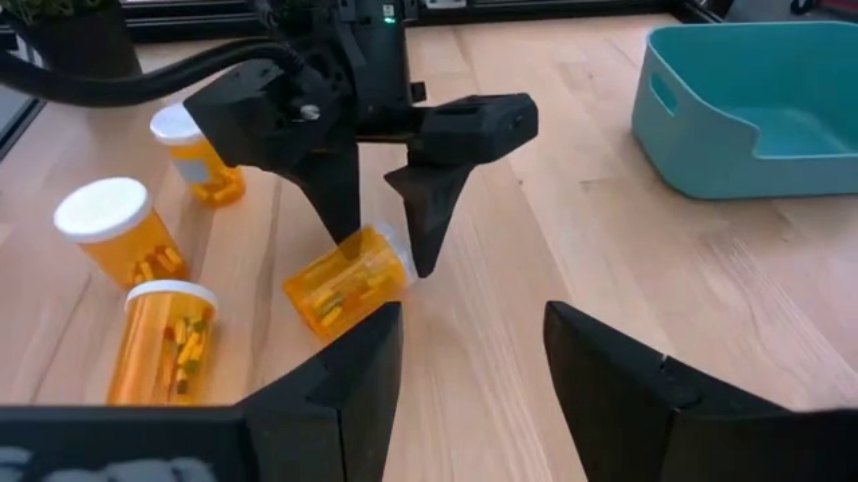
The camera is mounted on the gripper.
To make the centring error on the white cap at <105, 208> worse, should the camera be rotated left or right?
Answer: right
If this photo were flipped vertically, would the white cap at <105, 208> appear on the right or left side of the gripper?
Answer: left
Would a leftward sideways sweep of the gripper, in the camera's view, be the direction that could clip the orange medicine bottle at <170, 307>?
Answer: yes
